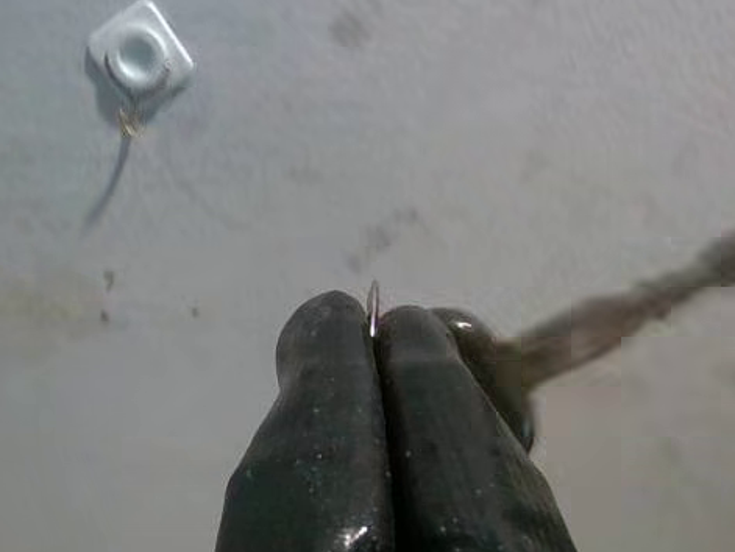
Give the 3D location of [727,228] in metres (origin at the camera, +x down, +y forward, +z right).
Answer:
(-0.025, 0.352, 0.191)

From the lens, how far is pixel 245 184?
0.344 metres

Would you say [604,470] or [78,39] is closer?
[78,39]

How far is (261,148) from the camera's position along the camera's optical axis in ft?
1.109

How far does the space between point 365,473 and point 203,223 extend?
307 mm

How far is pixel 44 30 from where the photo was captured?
1.033 feet

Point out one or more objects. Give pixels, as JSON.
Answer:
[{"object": "keys", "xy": [556, 337]}]

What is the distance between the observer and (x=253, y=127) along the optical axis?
334 millimetres

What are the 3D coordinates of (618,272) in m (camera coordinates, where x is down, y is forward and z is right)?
(-0.002, 0.360, 0.138)

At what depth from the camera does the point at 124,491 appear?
1.322 ft

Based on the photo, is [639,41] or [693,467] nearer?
[639,41]

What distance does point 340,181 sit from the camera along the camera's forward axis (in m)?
0.345

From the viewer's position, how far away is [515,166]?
343 mm

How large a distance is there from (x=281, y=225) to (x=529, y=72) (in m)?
0.150

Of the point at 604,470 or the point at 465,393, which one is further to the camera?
the point at 604,470

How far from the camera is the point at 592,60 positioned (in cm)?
32.7

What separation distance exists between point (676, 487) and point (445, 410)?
401 mm

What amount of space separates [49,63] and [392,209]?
194 millimetres
